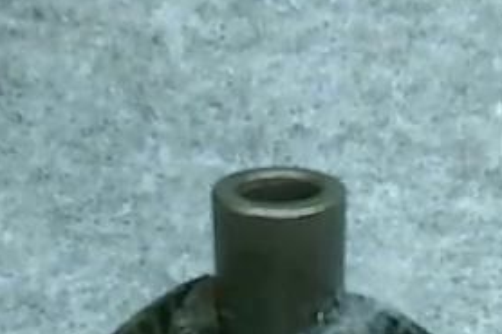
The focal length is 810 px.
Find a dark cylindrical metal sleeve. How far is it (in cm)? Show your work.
Position in the image: (280, 217)
Opposite edges: (217, 303), (334, 303)
Size in pixels = 334 - 217 = 117 px
True size ≈ 1.6 cm
Distance from the camera = focal length * true size / size in pixels = 810 * 1.6 / 117 = 11.1 cm
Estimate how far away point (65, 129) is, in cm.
16.1
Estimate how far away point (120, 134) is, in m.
0.161
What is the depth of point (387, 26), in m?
0.164
